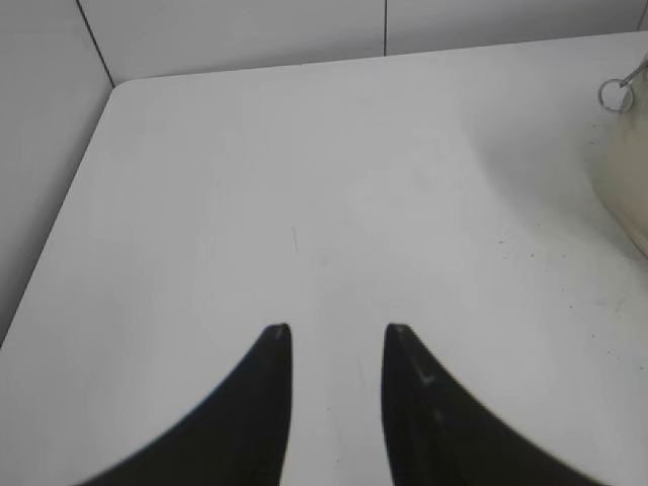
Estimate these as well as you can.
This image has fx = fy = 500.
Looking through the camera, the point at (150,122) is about 0.626 m away.
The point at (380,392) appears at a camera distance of 0.368 m.
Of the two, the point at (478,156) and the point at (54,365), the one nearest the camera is the point at (54,365).
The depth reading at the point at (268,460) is 0.088 m.
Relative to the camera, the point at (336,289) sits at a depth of 0.434 m.
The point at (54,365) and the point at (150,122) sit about 0.330 m from each other.
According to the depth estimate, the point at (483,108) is 0.603 m from the camera.
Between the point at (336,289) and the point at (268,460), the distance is 0.347 m.
